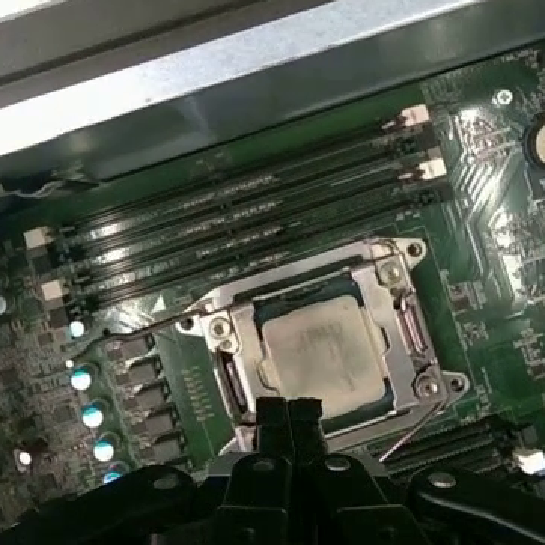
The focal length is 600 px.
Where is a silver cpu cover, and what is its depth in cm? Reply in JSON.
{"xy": [327, 327], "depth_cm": 22.7}
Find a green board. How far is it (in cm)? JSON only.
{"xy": [529, 241], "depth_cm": 23.5}
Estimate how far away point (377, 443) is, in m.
0.232
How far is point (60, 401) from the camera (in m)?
0.236
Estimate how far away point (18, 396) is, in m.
0.236
